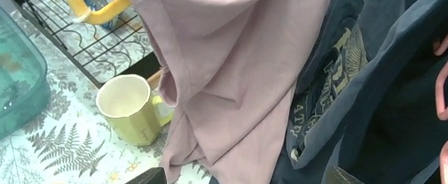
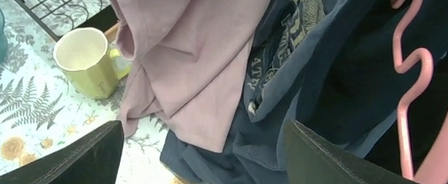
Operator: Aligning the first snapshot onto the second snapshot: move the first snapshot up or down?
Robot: up
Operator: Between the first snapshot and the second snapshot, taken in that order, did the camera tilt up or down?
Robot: down
